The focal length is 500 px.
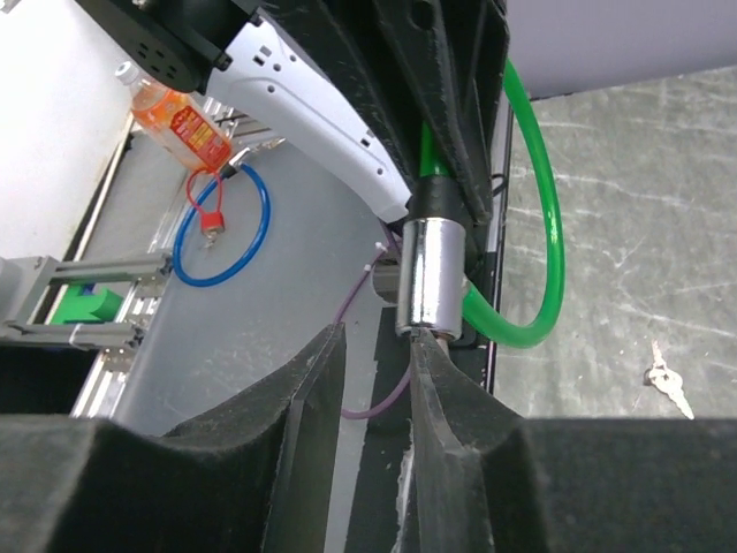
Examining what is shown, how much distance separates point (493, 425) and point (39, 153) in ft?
9.500

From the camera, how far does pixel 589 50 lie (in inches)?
23.99

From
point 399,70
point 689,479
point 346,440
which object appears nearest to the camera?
point 689,479

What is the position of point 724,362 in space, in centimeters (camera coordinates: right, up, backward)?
(30.7, -7.4, -41.2)

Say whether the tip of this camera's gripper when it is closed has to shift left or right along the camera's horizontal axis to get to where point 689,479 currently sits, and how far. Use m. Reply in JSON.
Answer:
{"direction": "right", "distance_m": 0.018}

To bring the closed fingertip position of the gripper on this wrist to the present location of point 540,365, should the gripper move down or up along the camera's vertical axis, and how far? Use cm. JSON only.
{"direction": "down", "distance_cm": 6.9}

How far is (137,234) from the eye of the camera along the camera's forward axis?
2353mm

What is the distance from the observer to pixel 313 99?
412 mm

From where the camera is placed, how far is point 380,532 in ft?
1.510

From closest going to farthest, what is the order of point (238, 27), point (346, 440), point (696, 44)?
point (238, 27) → point (346, 440) → point (696, 44)

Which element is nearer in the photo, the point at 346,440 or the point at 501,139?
the point at 346,440

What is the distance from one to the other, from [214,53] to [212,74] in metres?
0.016

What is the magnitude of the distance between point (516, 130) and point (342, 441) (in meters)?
0.441

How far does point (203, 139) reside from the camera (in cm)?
81.9

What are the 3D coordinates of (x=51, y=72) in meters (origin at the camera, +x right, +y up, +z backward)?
(-1.572, 1.016, -2.539)

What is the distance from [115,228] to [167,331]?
1.990 m

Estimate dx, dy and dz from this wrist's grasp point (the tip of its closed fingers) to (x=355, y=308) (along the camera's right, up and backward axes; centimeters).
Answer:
(-1.7, -2.0, -45.3)

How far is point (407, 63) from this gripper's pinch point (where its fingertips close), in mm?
88

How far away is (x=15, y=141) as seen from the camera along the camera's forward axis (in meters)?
2.336

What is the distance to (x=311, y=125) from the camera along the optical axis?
414mm

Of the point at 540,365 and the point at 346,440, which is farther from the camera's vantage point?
the point at 346,440

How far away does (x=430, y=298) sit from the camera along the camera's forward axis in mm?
159

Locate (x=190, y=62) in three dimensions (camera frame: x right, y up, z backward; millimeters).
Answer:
(-130, 157, -372)

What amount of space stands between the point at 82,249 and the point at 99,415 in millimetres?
2091

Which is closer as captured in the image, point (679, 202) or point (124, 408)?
point (679, 202)

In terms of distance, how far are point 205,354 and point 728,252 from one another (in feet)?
2.002

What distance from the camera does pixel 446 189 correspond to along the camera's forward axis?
177 mm
